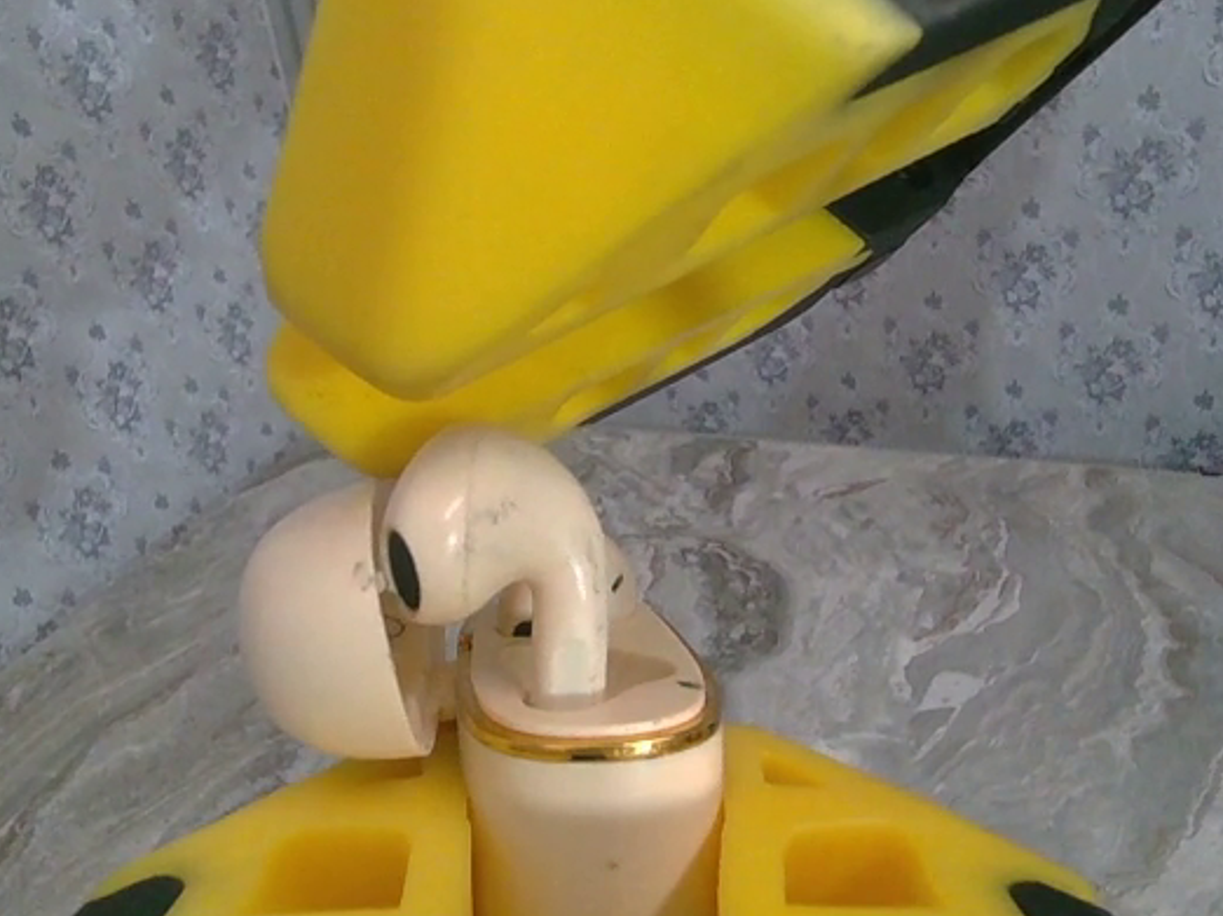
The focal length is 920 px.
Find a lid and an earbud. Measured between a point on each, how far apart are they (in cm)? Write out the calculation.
Lid: at (340, 673), depth ≈ 7.0 cm
Earbud: at (486, 516), depth ≈ 6.8 cm
Difference in the image plane ≈ 1.6 cm
Depth difference = 7.0 − 6.8 = 0.2 cm
Total distance = √(difference in the image plane² + depth difference²) = √(1.6² + 0.2²) = 1.6 cm
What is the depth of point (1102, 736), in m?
0.389
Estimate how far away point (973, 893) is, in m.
0.062
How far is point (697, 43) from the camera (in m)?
0.044
